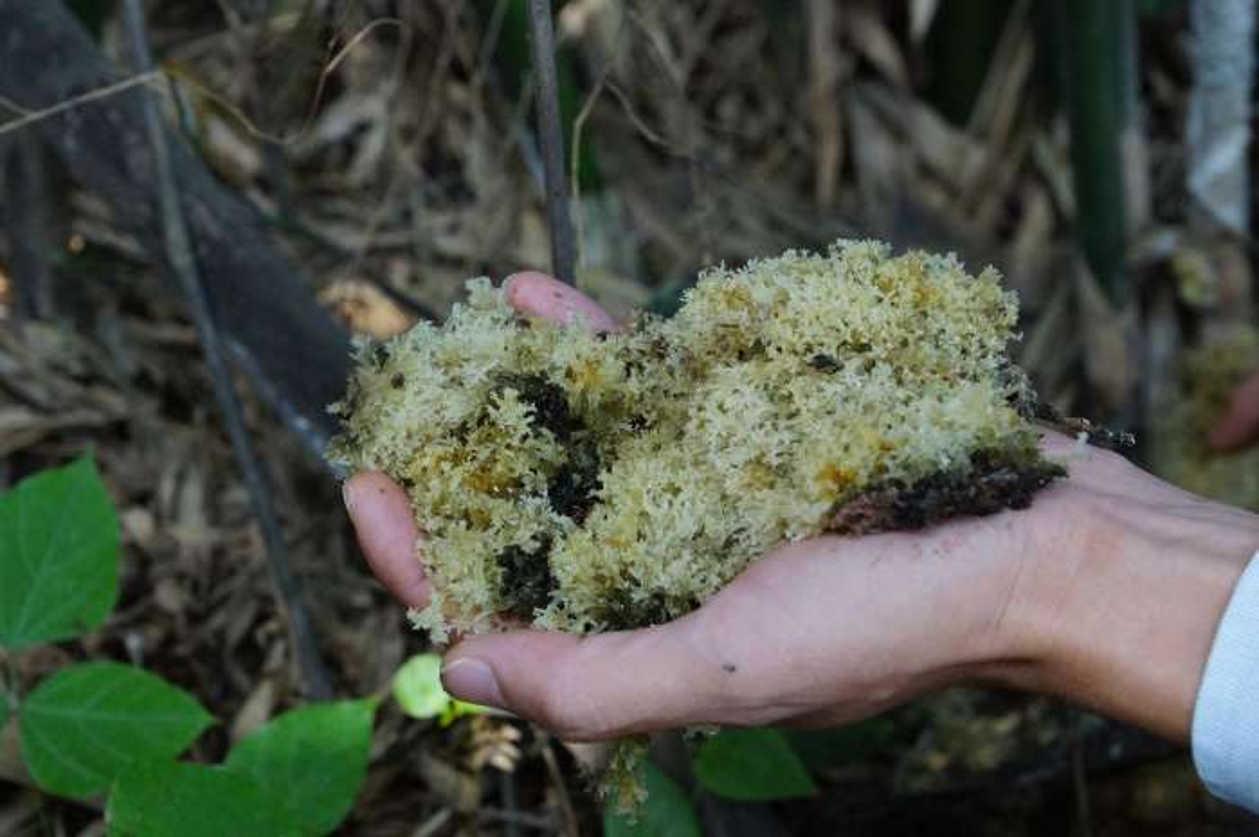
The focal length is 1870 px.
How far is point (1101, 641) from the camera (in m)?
0.434
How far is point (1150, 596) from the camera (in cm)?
43.6
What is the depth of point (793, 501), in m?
0.458
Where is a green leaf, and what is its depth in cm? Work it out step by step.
Pixel: (103, 726)
Opposite edges: (22, 744), (199, 704)
Apparent span = √((199 - 22)² + (744 - 704)²) = 181 px
Actual span ≈ 4.7 cm
Depth = focal length · actual span / apparent span = 1870 · 4.7 / 181 = 48.6 cm
